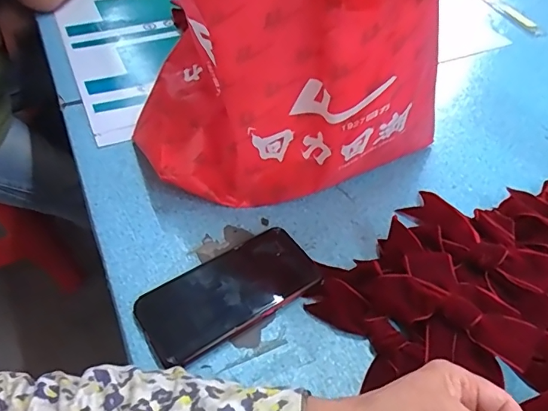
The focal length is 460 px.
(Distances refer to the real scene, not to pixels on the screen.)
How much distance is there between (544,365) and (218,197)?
32.5 centimetres

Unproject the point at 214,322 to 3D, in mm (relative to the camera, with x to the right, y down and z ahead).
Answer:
(-50, 98, 385)

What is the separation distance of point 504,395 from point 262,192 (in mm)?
275

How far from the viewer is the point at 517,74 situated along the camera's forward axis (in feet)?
2.218

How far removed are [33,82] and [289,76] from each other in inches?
27.79

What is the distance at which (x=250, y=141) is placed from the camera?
16.43 inches

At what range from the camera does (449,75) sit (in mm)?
652

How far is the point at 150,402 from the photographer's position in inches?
11.52

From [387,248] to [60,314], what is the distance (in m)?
1.060

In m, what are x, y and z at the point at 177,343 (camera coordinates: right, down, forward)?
(-0.077, 0.112, 0.371)

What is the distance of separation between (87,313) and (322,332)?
3.337 ft

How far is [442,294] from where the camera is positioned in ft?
1.221

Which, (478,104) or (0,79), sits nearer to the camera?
(478,104)

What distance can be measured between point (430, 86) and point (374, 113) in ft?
0.286

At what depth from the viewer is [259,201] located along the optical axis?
0.484 meters

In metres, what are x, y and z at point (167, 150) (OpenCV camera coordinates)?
(-0.106, -0.055, 0.458)

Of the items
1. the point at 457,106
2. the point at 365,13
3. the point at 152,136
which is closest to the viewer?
the point at 365,13

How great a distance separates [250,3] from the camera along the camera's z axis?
359 mm

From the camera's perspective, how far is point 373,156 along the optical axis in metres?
0.473

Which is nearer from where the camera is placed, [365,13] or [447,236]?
[365,13]

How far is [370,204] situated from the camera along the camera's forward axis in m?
0.498

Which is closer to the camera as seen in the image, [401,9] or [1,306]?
[401,9]

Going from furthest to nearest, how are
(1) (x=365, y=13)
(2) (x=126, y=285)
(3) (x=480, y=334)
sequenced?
(2) (x=126, y=285) → (3) (x=480, y=334) → (1) (x=365, y=13)
